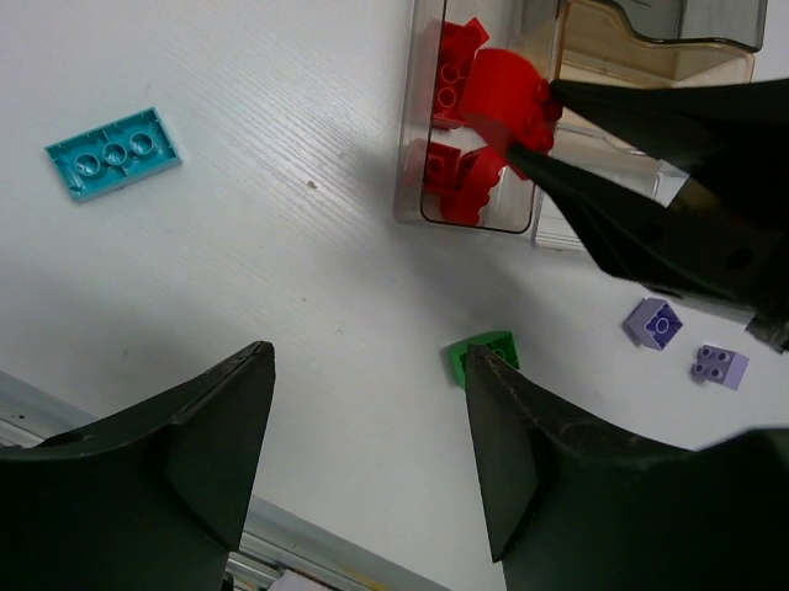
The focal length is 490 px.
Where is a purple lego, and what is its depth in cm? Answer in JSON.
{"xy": [721, 366], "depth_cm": 43.0}
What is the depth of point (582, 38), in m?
0.350
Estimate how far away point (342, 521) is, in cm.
37.1
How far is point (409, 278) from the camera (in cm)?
36.2
